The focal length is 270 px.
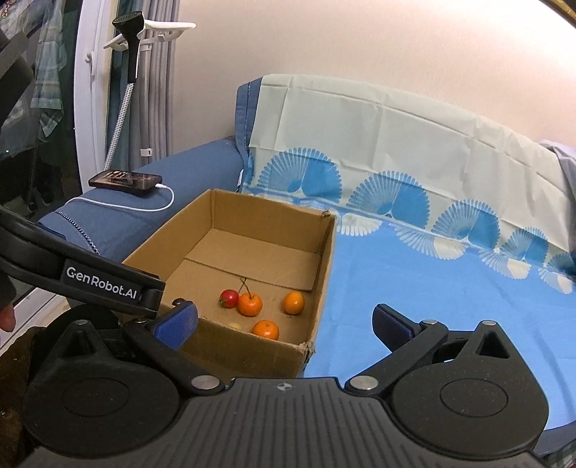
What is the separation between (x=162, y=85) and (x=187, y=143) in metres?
0.31

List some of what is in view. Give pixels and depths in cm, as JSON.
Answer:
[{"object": "red fruit", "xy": [228, 298], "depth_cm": 42.5}, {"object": "garment steamer", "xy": [131, 43], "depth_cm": 59.9}, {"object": "phone", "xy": [126, 181], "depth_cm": 46.7}, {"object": "open cardboard box", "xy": [252, 356], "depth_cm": 29.2}, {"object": "stemmed orange fruit", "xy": [249, 304], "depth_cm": 41.6}]

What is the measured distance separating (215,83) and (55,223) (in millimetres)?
904

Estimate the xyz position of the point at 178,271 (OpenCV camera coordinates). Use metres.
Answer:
(-0.207, 0.058, 0.491)

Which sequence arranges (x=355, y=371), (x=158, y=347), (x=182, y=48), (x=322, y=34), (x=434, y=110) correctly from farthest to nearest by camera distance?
(x=182, y=48)
(x=322, y=34)
(x=434, y=110)
(x=355, y=371)
(x=158, y=347)

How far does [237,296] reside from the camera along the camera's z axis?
43.2 centimetres

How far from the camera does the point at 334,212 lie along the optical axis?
841mm

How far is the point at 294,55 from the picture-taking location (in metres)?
0.83

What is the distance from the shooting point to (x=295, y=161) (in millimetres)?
834

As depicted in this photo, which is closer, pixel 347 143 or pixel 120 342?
pixel 120 342

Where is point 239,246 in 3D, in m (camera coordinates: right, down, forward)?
(-0.102, 0.010, 0.591)

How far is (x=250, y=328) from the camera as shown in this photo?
40.6 cm

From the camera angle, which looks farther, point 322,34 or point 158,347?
point 322,34

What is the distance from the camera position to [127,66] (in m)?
0.69

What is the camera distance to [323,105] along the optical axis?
766mm

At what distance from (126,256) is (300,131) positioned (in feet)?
2.09

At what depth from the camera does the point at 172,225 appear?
0.46 metres

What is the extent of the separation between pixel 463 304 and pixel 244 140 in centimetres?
81.4
